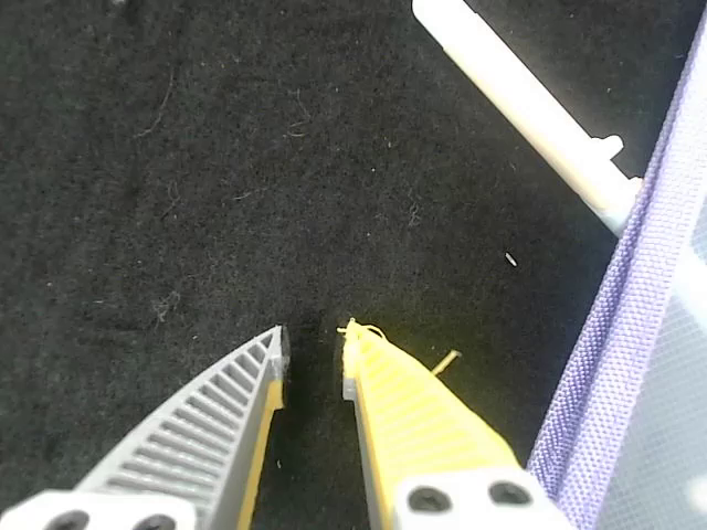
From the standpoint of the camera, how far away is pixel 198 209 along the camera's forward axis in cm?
13.1

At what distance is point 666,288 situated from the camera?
4.74 inches

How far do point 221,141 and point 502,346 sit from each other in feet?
0.309

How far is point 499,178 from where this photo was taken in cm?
14.2

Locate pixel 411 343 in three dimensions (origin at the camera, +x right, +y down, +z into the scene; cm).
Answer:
(1.9, 2.3, 13.7)

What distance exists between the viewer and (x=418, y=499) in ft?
0.236

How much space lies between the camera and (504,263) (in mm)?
141

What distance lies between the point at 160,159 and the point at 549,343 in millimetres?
117

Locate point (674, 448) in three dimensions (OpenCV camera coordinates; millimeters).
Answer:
(96, 54, 144)

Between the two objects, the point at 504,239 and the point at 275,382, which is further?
the point at 504,239

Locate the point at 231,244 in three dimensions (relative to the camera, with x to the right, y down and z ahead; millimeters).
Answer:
(-28, -4, 131)

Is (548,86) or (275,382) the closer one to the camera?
(275,382)

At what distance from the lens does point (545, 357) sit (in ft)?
0.463

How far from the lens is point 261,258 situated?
13.2cm

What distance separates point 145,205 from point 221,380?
0.171ft

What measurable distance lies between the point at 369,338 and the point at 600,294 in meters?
0.063

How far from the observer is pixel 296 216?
0.134 m

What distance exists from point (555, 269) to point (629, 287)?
2.2 centimetres

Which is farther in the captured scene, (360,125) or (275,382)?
(360,125)

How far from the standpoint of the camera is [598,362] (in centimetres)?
12.5
